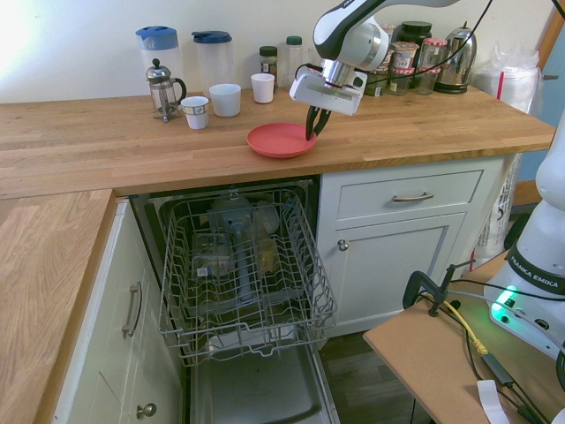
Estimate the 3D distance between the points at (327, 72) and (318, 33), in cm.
14.0
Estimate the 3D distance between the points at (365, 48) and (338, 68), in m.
0.12
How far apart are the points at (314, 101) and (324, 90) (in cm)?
3.7
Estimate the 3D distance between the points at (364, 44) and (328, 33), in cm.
8.5
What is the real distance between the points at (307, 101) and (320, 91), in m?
0.04
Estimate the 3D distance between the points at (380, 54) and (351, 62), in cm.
6.6
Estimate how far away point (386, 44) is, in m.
0.77
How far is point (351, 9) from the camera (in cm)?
67.6
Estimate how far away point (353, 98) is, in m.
0.94
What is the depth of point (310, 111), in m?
0.94
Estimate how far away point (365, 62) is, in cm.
78.1
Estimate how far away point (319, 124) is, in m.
0.98
